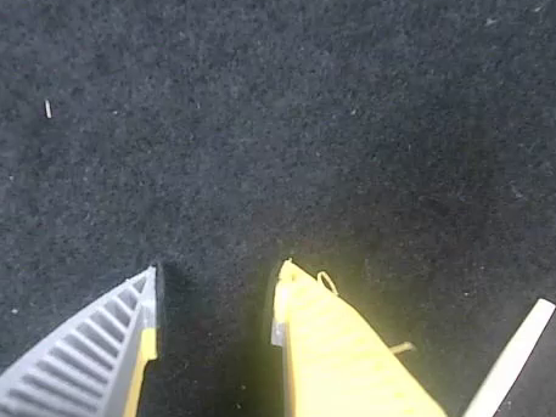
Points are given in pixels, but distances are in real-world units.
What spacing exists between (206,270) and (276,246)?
0.017 meters

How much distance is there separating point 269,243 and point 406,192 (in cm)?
3.4

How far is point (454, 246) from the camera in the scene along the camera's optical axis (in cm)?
13.8

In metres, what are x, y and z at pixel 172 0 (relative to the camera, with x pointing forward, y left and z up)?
(0.113, 0.022, 0.043)

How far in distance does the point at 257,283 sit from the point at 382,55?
2.30 inches

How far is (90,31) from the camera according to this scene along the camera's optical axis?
109mm

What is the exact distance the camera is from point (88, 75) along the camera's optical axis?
110mm

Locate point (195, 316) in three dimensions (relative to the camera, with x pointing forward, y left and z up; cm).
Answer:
(12.5, 1.9, -2.5)

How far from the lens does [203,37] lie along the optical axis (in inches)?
4.54

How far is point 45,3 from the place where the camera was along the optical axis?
0.107 metres

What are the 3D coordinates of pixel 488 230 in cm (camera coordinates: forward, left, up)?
(14.0, -5.0, -0.5)

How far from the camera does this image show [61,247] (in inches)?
4.51

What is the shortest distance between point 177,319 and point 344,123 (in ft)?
0.191

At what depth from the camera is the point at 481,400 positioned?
0.147 metres

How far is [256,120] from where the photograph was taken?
0.121 metres

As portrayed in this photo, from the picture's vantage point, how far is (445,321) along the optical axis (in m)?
0.141

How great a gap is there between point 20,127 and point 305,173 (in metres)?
0.062
